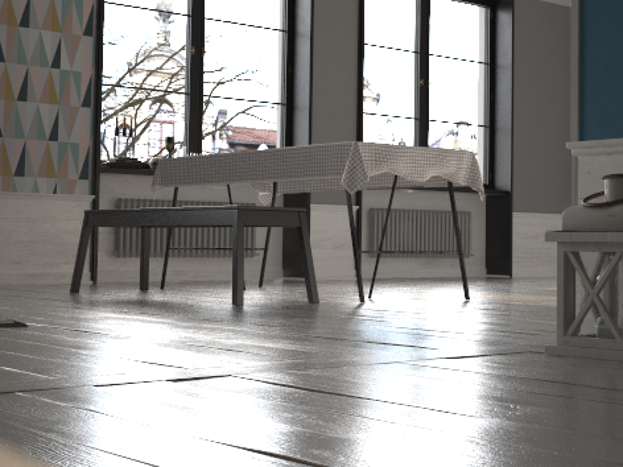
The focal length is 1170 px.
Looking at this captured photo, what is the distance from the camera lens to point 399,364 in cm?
279

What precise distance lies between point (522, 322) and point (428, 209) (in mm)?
6094

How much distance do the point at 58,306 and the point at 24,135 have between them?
288 cm

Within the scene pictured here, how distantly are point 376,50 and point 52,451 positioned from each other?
4908 cm

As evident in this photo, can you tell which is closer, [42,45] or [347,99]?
[42,45]

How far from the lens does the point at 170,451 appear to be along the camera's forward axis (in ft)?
5.36

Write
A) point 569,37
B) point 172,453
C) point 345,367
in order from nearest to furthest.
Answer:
point 172,453 < point 345,367 < point 569,37

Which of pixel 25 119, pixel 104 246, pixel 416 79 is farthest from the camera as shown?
pixel 416 79

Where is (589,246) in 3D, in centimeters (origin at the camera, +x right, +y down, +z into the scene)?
(71, 3, 295)

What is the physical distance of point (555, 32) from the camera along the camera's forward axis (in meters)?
11.0

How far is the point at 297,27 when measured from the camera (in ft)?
30.6

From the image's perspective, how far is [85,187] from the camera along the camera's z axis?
8102 mm

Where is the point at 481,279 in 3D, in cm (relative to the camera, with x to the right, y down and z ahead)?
(146, 39, 1000)

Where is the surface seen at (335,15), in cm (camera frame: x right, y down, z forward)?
(20, -176, 938)

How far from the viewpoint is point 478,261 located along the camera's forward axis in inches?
423

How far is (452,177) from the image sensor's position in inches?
240

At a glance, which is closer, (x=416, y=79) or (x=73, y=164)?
(x=73, y=164)

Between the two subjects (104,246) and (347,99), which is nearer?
(104,246)

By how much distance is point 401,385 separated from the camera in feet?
7.82

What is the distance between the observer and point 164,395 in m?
2.23

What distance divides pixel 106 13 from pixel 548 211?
33765mm

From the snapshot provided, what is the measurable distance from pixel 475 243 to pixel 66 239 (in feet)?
13.6

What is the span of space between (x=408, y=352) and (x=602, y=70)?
102cm
